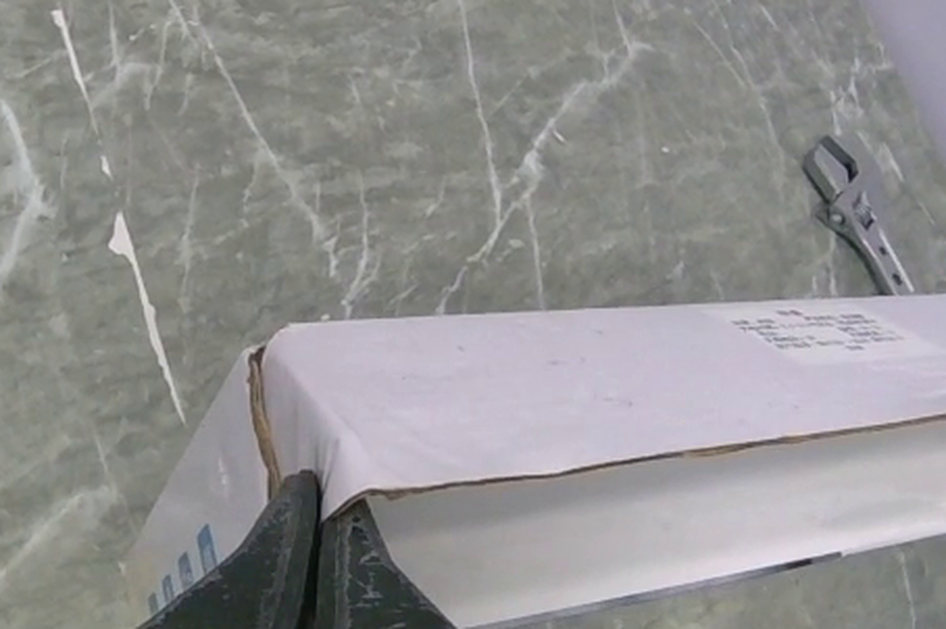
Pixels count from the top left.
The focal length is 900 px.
Quick check: fingertips to the box located at (605,455), along the approach axis, how far (centimetres)? Number only.
1.0
left/right distance from the fingertips to the box located at (605,455)
Use centimetres. Number only. Positive means right.
4.7
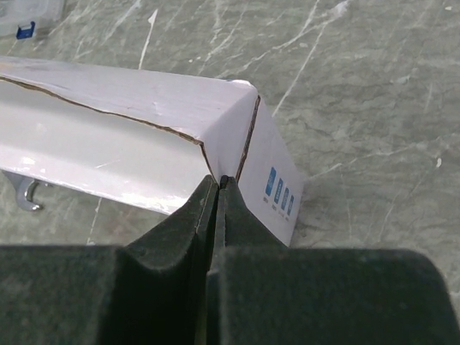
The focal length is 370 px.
Quick check: fingertips to the box located at (119,134), along the approach axis, how far (centimetres)? Number only.
3.4
left/right distance from the fingertips to the box located at (119,134)
Use centimetres. Number only. Use signs: + is right.
-4.9
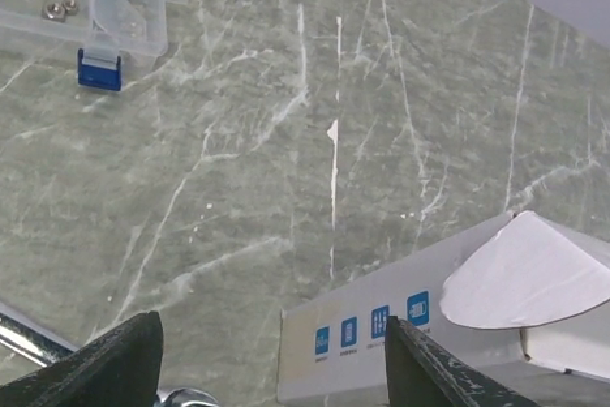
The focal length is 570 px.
Quick check: fingertips to the box located at (606,333), along the approach axis, how far (centimetres)? Number only.
4.2
left/right distance from the fingertips to the box located at (606,333)
Use centimetres. Number only. Count right as positive.
13.2
